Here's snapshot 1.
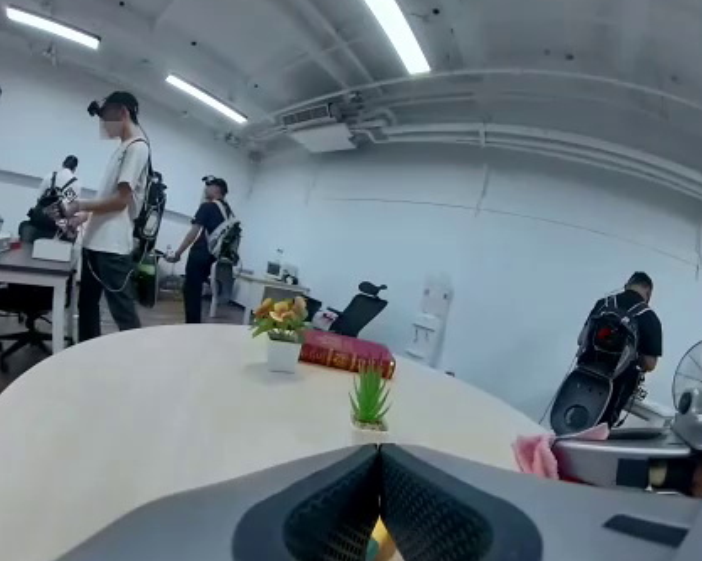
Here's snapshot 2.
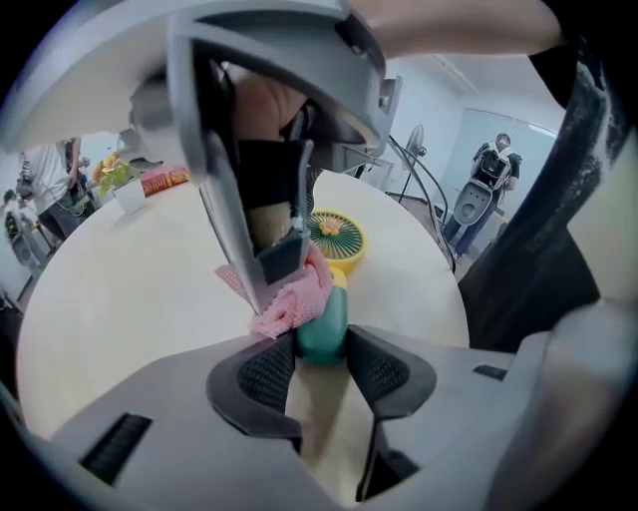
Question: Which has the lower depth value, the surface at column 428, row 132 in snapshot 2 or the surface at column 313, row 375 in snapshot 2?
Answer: The surface at column 313, row 375 in snapshot 2, I think.

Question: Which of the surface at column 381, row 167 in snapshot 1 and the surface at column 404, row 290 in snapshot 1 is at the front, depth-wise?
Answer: The surface at column 404, row 290 in snapshot 1, it seems.

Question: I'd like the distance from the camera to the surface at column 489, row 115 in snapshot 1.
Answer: 244 cm, roughly.

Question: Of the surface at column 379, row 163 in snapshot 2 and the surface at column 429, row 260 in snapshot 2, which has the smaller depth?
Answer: It's the surface at column 429, row 260 in snapshot 2.

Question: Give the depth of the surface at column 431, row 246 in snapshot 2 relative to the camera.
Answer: 23 cm.

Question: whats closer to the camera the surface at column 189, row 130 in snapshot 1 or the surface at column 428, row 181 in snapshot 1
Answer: The surface at column 428, row 181 in snapshot 1 is closest.

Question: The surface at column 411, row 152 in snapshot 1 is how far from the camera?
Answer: 326 cm, roughly.

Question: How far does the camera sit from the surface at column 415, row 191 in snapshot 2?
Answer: Roughly 292 cm from the viewpoint.

